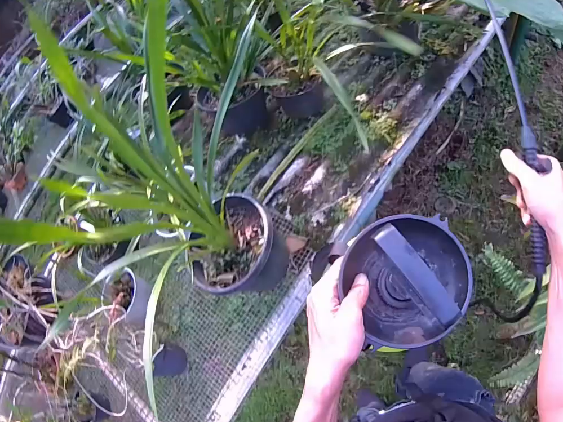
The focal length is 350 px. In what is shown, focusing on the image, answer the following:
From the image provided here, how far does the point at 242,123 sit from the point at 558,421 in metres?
1.066

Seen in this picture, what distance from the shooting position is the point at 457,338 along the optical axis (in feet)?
4.039

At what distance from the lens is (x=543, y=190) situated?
0.289m

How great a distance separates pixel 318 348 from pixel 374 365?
1106 millimetres

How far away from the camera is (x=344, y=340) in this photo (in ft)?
1.039

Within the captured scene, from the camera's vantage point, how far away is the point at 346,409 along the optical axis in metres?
1.274

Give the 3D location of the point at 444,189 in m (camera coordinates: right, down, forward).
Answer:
(0.708, -0.109, 1.407)

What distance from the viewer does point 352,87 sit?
101.6 centimetres

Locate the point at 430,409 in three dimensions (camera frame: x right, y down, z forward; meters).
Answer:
(0.208, 0.291, 0.414)

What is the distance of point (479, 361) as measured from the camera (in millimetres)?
1185

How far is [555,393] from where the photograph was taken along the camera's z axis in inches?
10.22

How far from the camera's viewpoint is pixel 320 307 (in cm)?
34.2

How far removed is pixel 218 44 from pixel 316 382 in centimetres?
72.5

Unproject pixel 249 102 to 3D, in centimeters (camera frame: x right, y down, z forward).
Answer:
(-11.5, -34.9, 108.6)

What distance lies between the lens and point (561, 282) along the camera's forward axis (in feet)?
0.932
